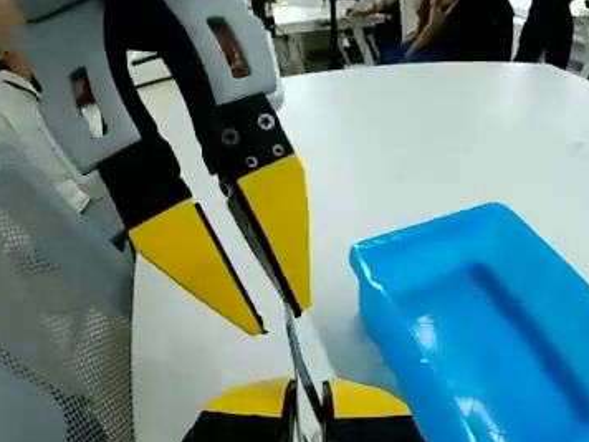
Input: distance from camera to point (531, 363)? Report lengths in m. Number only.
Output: 0.165
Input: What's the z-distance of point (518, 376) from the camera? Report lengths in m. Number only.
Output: 0.161
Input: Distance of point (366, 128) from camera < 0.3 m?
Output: nope
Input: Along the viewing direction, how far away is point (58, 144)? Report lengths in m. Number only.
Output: 0.082
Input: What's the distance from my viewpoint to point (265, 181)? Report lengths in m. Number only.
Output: 0.098
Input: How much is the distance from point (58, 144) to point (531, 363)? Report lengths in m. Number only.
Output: 0.253
